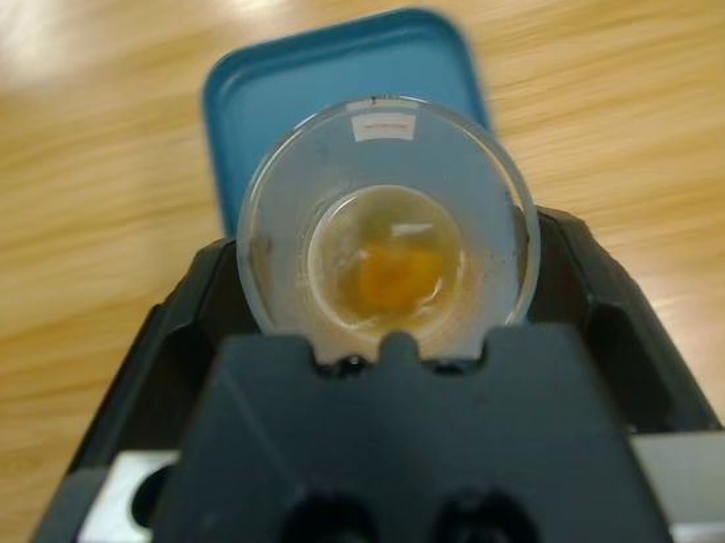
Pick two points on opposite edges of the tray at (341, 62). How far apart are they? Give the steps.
Actual span ≈ 17.2 cm
Opposite edges: (210, 153), (466, 45)
Apparent span = sqrt((466 - 210)^2 + (153 - 45)^2) = 278 px
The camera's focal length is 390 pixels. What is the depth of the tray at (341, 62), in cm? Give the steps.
Distance from the camera = focal length * actual span / apparent span = 390 * 17.2 / 278 = 24.1 cm
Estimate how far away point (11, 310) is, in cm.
25.5
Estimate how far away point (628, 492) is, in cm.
4.0
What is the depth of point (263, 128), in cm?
25.0
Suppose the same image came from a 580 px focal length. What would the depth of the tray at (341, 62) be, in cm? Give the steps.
Distance from the camera = focal length * actual span / apparent span = 580 * 17.2 / 278 = 35.9 cm
